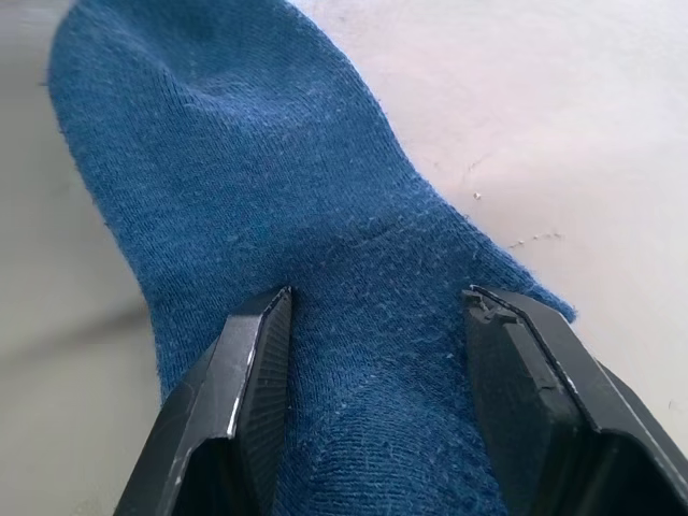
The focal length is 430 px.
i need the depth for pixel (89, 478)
~8.8 centimeters.
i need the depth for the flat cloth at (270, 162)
~11.0 centimeters.
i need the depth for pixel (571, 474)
~6.0 centimeters.
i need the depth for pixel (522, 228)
~12.4 centimeters.
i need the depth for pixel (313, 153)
~11.1 centimeters.
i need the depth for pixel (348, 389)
~9.2 centimeters.
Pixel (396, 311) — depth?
~10.0 centimeters.
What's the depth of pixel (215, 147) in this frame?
~11.0 centimeters.
